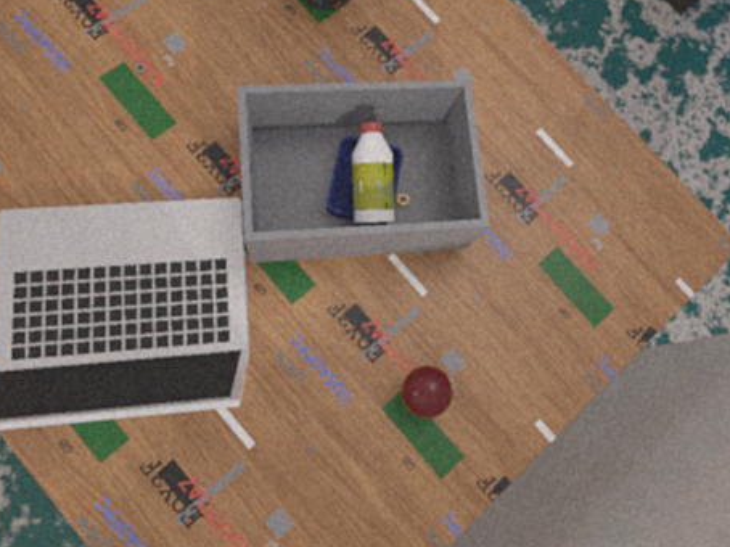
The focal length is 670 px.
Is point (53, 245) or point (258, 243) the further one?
point (53, 245)

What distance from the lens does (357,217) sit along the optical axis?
877 millimetres

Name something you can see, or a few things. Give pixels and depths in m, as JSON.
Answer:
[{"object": "laptop", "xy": [110, 317], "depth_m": 0.873}, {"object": "ball", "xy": [426, 391], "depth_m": 0.837}, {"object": "bottle", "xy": [373, 176], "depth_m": 0.861}]

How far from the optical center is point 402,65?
3.260 ft

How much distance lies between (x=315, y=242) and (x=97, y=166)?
0.333 metres

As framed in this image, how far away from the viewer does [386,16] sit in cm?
100.7

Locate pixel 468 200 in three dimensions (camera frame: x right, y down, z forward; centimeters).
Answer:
(13.8, -9.8, 88.2)

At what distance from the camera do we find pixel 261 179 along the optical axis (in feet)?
3.073

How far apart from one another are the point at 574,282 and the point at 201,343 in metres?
0.522

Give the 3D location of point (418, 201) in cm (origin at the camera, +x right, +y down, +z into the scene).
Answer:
(7.7, -10.3, 95.1)

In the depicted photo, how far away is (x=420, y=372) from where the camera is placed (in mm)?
853

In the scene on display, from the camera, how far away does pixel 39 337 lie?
861mm

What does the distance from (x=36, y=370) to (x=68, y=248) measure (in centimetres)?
15.9

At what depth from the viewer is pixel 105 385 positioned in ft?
2.507

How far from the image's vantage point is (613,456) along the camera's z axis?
1.135 metres

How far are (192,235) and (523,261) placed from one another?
0.460 m

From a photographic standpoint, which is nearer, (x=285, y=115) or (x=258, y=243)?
(x=258, y=243)
